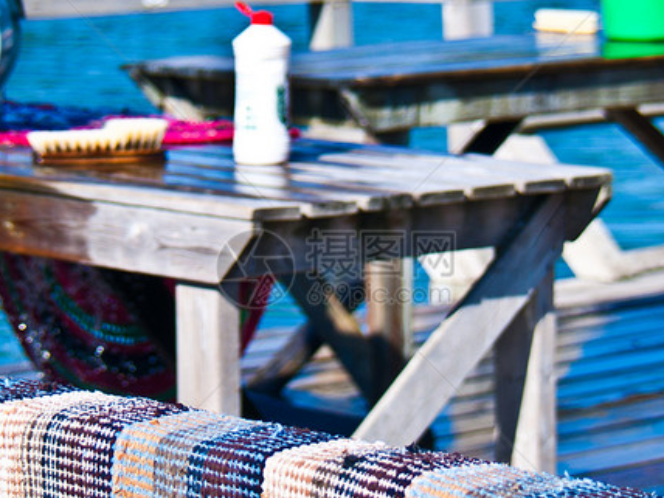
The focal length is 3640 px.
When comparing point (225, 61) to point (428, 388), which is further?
point (225, 61)

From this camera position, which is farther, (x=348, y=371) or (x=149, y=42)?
(x=149, y=42)

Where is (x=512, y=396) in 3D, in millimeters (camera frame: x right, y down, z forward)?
(370, 302, 7443)

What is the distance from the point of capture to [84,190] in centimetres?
670

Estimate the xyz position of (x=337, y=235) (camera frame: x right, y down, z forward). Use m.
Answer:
(0.01, -0.02, 6.48)

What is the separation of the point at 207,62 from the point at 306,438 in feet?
19.1

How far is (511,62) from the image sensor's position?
890cm

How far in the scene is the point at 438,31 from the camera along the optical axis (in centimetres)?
4980

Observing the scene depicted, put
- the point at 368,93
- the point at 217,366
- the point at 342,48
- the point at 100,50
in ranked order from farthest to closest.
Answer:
the point at 100,50 → the point at 342,48 → the point at 368,93 → the point at 217,366

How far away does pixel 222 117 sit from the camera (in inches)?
369

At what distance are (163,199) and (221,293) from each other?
226mm

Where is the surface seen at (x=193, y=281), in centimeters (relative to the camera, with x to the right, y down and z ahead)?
(-24, 6, 636)

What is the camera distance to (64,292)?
8500 millimetres

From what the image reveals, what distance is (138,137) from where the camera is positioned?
7557 millimetres

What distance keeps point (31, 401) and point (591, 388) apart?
6.51m

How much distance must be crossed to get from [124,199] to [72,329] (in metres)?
2.04

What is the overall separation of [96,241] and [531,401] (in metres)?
1.14

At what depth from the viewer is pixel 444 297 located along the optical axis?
1262cm

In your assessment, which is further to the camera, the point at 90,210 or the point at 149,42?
the point at 149,42

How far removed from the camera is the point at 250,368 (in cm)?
1108

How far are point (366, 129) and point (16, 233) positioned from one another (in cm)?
157

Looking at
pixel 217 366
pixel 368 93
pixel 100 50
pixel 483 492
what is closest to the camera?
pixel 483 492

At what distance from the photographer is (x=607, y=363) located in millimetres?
11107
